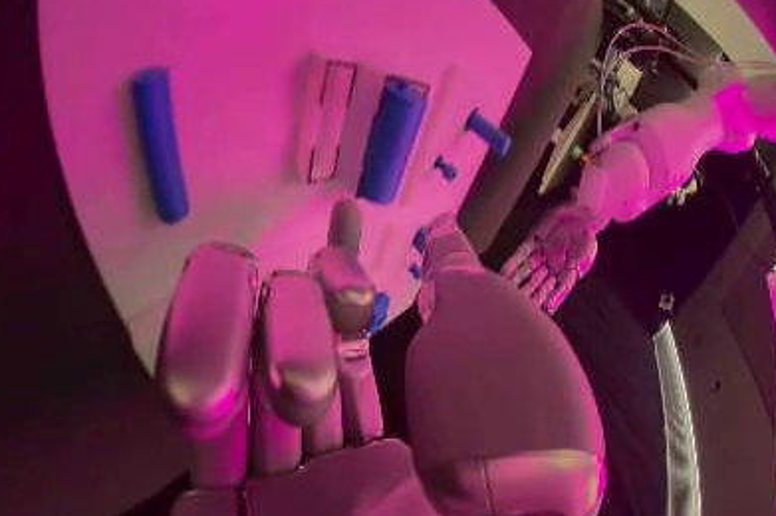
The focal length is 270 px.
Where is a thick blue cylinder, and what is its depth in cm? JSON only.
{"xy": [399, 112], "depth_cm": 13.2}
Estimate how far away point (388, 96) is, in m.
0.129
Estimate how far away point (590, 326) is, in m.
1.665
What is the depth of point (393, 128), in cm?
13.8
